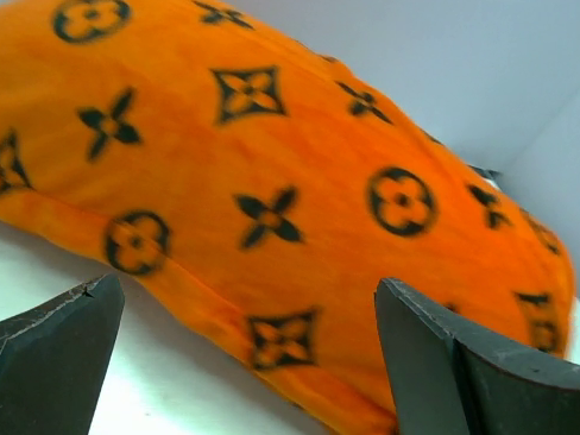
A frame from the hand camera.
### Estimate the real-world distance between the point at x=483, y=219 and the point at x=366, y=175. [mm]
That's roughly 98 millimetres.

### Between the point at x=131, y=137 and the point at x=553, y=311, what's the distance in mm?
About 339 millimetres apart.

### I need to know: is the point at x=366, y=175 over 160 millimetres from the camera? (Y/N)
Y

